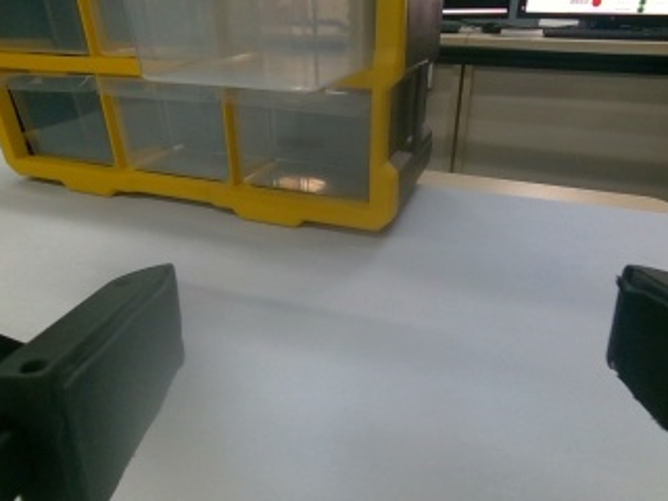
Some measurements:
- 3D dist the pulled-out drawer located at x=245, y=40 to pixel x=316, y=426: 19.4 cm
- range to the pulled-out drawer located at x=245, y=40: 23.7 cm
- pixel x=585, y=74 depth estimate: 134.5 cm
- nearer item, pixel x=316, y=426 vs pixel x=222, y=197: pixel x=316, y=426
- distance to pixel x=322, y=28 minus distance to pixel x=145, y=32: -4.1 cm
